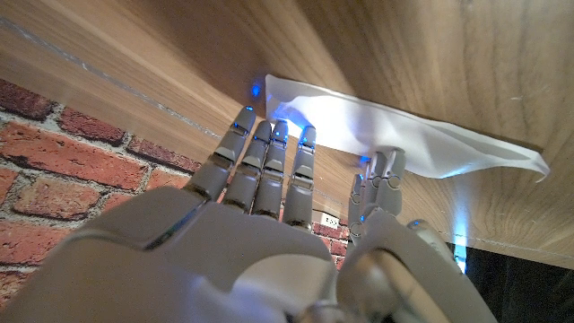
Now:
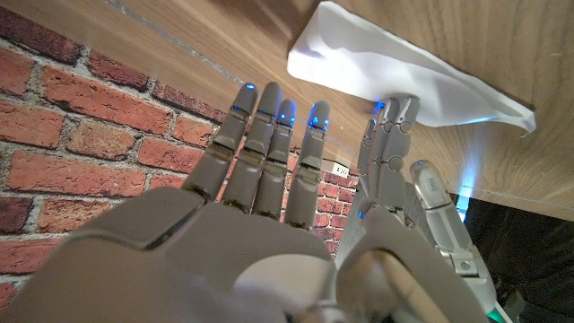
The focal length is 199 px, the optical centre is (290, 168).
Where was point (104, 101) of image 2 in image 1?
[70, 156]
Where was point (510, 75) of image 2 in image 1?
[475, 121]
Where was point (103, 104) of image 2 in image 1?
[68, 159]
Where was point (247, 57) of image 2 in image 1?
[212, 110]
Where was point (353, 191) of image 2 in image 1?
[346, 243]
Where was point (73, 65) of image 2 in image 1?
[42, 120]
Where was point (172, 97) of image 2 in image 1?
[149, 151]
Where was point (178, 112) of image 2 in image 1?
[154, 166]
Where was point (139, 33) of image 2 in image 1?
[105, 89]
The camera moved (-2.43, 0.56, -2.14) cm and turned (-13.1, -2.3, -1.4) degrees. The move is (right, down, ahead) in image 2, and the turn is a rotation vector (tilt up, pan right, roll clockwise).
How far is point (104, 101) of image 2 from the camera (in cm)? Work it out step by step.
Same point in image 1: (70, 156)
Lens distortion: small
With the camera's turn undone = (70, 156) rotated by (13.1, 2.3, 1.4) degrees = (79, 105)
Parallax in x = 79 - 104 = -25 px
Pixels from centre = 79 - 290 = -211 px
Depth = (focal length × move right - pixels from centre × move ahead) / parallax = (199 × (-2.43) - (-211) × (-2.14)) / (-25) = (-483.57 - 451.54) / (-25) = -935.11 / (-25) = 37.4 cm
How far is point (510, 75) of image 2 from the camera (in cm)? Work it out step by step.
Same point in image 1: (475, 121)
Lens distortion: small, but non-square pixels can throw off triangulation
Depth by eye ≈ 12.6 cm
